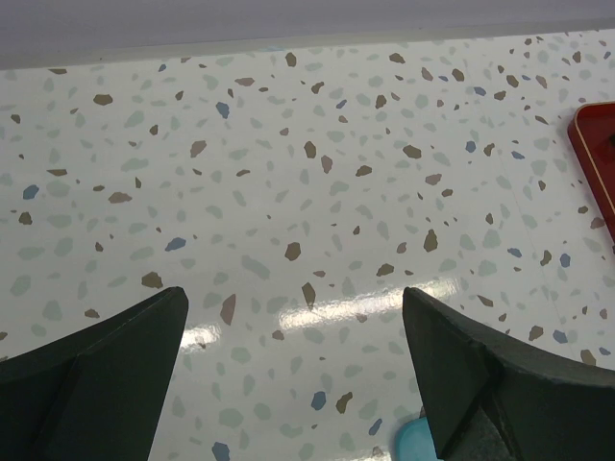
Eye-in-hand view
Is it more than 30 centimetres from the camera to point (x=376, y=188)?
yes
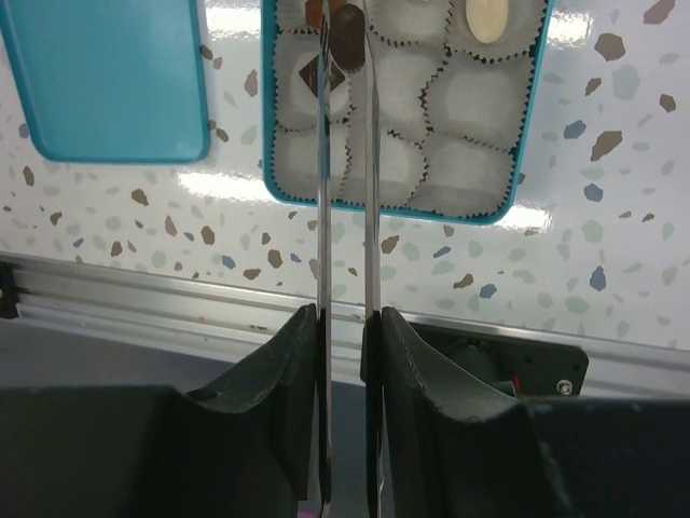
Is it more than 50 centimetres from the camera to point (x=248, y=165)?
no
